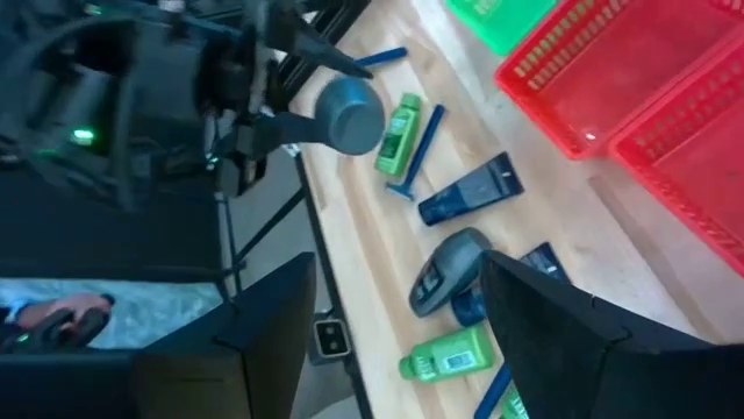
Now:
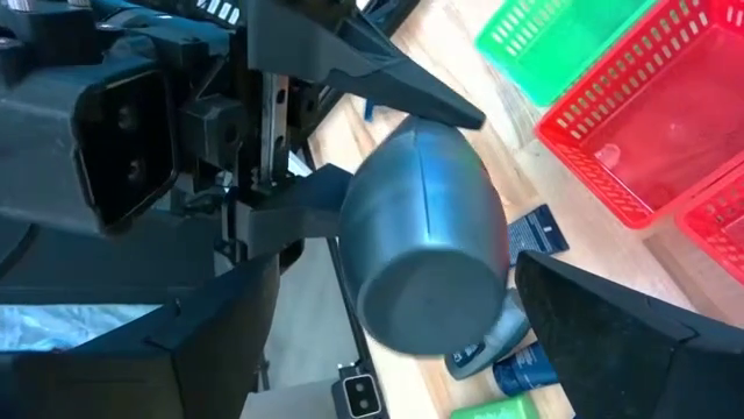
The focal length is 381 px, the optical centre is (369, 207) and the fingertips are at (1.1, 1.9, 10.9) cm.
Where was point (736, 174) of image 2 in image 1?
[660, 104]
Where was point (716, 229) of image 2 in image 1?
[647, 163]
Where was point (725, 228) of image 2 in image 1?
[656, 163]
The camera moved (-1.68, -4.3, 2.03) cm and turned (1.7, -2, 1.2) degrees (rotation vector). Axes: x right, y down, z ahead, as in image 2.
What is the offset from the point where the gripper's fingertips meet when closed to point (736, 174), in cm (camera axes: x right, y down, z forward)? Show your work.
Same point in image 1: (660, 104)
Lens distortion: small
With the camera's turn undone = (660, 104) rotated by (-1.7, 2, -1.2) degrees = (677, 107)
Parallax in y = 107 - 174 = -67 px
Pixels from centre = 107 - 207 = -100 px
Depth = (focal length · move down - pixels from centre · move ahead) / parallax = (381 · (-4.3) - (-100) · 2.03) / (-67) = (-1638.3 - (-203)) / (-67) = -1435.3 / (-67) = 21.4 cm
Right of the camera ≈ 20.9 cm
Down from the camera ≈ -1.9 cm
Offset = (right, down, depth) - fingertips = (20.9, -1.9, 21.4) - (1.1, 1.9, 10.9) = (19.8, -3.8, 10.5) cm
If I closed now, would that point be between the fingertips? no
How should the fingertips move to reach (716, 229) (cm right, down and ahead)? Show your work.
Same point in image 1: (647, 163)
Lens distortion: small
With the camera's turn undone = (647, 163) rotated by (-1.7, 2, -1.2) degrees = (666, 167)
Parallax in y = 167 - 229 = -62 px
Pixels from centre = 167 - 207 = -40 px
Depth = (focal length · move down - pixels from centre · move ahead) / parallax = (381 · (-4.3) - (-40) · 2.03) / (-62) = (-1638.3 - (-81.2)) / (-62) = -1557.1 / (-62) = 25.1 cm
Right of the camera ≈ 23.2 cm
Down from the camera ≈ 1.5 cm
Offset = (right, down, depth) - fingertips = (23.2, 1.5, 25.1) - (1.1, 1.9, 10.9) = (22.1, -0.4, 14.2) cm
If I closed now, would that point be between the fingertips? no
